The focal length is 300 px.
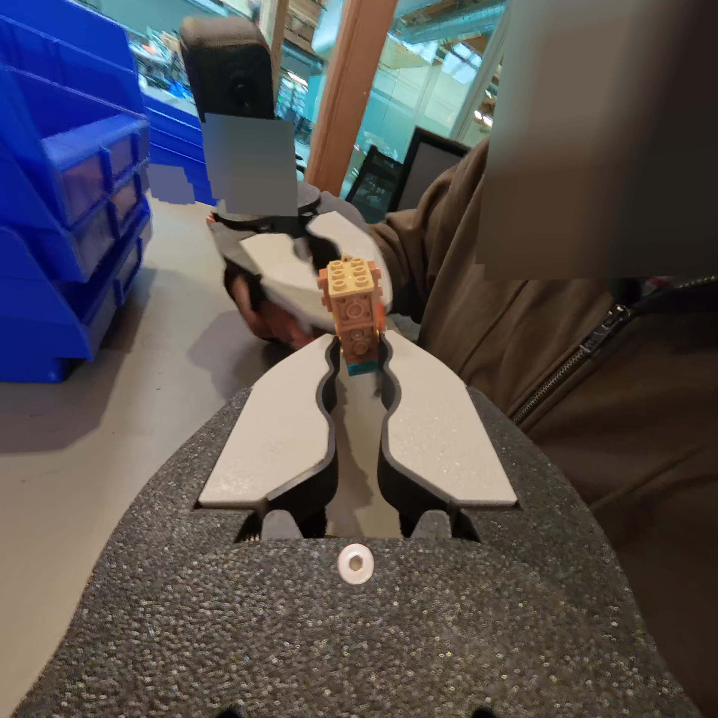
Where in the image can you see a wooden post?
(341, 97)

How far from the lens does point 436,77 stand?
11.384 ft

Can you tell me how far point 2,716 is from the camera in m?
0.095

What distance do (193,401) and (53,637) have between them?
123 millimetres

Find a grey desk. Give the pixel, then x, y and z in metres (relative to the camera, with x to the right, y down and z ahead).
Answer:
(116, 388), at (-0.157, 0.019, 0.195)

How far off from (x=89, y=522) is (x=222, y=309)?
20.8 centimetres

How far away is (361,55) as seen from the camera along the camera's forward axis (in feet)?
4.192

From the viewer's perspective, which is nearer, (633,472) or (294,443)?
(294,443)

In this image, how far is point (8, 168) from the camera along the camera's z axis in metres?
0.110

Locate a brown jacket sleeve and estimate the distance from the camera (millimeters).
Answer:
(427, 252), 419 millimeters

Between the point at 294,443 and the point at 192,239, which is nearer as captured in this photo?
the point at 294,443

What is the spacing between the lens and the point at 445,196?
377mm

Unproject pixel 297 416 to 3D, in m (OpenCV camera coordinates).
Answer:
(-0.017, 0.016, 0.083)

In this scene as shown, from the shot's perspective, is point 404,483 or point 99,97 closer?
point 404,483

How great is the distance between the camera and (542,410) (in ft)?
0.758

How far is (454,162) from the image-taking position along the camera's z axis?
773mm

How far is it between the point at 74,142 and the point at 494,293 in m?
0.301

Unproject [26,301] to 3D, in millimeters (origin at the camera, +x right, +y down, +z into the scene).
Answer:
(-155, -27, 141)

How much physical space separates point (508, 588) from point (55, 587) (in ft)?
0.560

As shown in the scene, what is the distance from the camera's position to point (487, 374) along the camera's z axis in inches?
11.26
